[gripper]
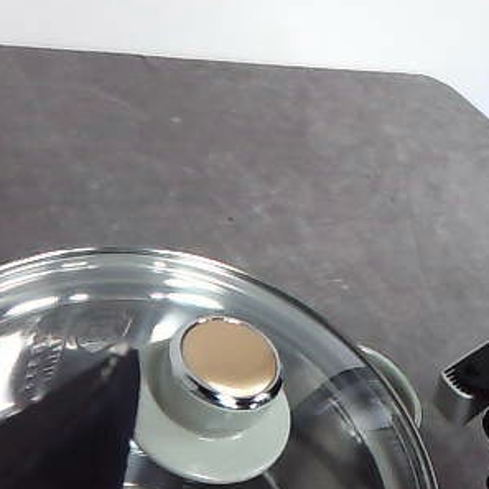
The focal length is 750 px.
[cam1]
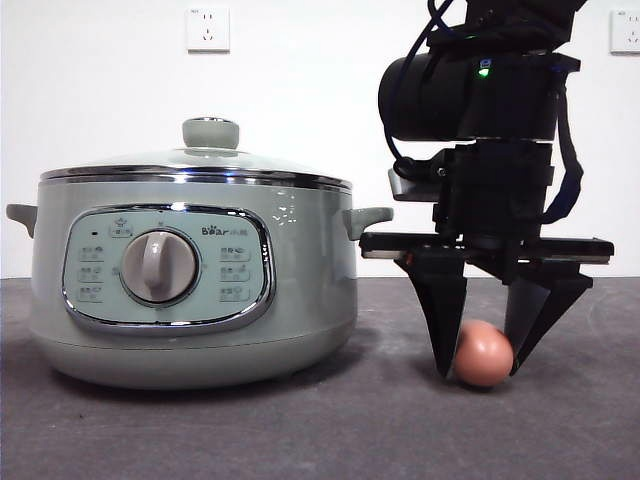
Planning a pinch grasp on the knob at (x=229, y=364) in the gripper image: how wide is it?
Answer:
0.041 m
